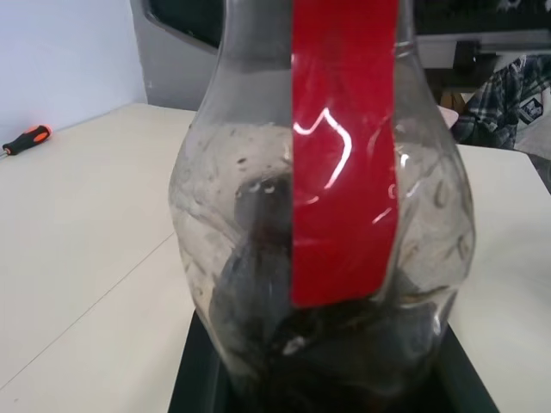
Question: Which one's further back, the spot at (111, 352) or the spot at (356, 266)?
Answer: spot at (111, 352)

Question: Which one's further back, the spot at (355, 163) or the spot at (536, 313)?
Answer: spot at (536, 313)

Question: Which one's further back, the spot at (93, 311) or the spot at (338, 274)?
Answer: spot at (93, 311)

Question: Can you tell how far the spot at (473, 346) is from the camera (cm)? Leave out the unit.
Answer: 24.8

